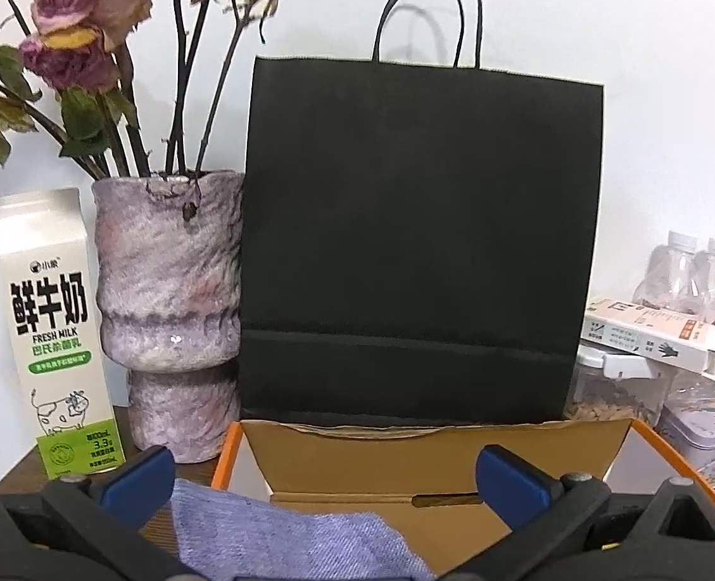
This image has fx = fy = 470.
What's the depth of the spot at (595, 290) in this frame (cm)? 44
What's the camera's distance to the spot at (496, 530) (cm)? 31
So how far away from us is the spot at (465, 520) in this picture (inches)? 13
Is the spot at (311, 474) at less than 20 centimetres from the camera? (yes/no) no
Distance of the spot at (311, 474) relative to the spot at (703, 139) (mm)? 513
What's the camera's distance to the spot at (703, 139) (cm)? 39
